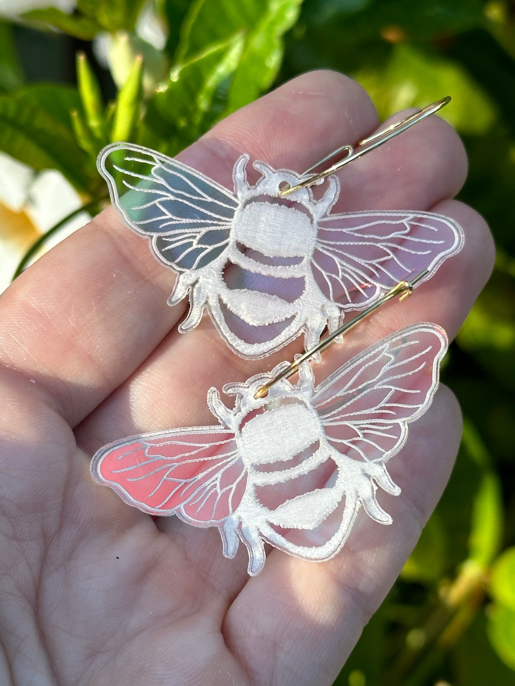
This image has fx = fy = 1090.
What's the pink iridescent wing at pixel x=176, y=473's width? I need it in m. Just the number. 0.013
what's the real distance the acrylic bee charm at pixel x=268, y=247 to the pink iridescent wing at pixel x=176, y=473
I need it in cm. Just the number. 4.0
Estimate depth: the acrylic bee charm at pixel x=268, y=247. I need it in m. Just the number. 0.181
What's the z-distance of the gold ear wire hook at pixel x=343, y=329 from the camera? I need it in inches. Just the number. 7.0
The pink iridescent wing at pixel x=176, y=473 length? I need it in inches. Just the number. 0.9
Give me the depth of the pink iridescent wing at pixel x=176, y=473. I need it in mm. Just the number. 171
